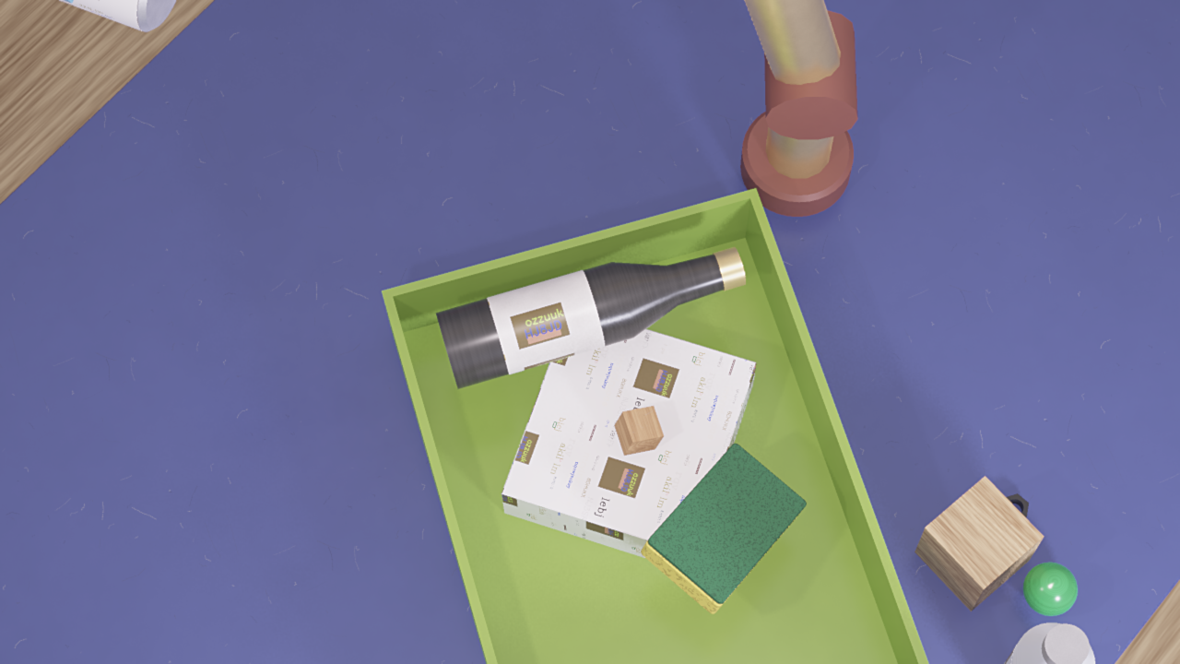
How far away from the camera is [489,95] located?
181.1 centimetres

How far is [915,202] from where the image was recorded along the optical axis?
1768 mm

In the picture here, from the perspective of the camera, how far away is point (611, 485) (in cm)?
162.5

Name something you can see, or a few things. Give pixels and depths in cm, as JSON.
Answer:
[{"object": "bottle", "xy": [575, 314], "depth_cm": 161.6}, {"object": "box", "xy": [585, 450], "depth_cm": 163.5}]

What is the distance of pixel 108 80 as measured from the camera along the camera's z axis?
8.737 feet

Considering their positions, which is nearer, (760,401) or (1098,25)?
(760,401)

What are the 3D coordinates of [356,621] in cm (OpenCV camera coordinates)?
(-17.6, 21.7, 164.0)

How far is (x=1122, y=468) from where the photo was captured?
1.679 metres

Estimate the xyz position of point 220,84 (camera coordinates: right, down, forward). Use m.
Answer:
(-0.308, -0.206, 1.818)

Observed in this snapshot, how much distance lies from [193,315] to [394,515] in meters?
0.235

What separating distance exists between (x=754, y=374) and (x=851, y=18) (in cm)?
34.5

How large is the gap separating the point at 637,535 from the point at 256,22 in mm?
568

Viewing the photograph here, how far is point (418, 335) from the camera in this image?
172.6 centimetres

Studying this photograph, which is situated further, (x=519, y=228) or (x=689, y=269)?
(x=519, y=228)

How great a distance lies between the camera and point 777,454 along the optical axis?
5.524 feet

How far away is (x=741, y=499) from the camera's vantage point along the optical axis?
1.591 m

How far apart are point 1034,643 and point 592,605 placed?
13.14 inches
